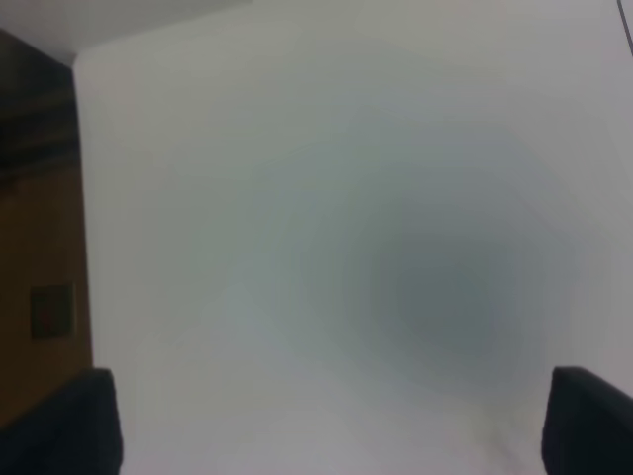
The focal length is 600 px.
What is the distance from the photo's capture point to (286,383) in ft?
1.623

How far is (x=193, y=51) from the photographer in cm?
57.0

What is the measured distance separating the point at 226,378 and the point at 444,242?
0.215 m

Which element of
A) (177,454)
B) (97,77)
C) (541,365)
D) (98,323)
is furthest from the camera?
(97,77)

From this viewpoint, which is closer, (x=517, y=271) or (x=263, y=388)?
(x=517, y=271)

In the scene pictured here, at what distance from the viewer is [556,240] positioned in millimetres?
448

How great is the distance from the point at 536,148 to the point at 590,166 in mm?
40

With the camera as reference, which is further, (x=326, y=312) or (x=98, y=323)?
(x=98, y=323)

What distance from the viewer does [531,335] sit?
444 mm

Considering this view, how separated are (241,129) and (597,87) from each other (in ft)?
0.955

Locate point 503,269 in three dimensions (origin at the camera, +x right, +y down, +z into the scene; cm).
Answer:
(14.2, 2.7, 45.6)

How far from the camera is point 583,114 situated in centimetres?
45.4

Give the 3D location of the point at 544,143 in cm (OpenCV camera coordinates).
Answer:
(17.4, -6.8, 46.0)

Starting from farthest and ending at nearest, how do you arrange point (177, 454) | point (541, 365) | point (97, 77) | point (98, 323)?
point (97, 77) > point (98, 323) > point (177, 454) > point (541, 365)

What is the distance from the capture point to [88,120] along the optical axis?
0.596 meters

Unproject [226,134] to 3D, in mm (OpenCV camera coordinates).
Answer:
(-80, -91, 545)

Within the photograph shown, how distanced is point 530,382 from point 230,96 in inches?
13.68

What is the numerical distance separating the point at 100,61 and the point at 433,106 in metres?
0.337

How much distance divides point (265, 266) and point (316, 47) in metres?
0.198

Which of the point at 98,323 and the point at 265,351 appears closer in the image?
the point at 265,351

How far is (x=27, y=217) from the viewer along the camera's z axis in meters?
1.113

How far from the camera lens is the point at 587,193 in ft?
1.462

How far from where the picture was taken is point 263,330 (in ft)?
1.665
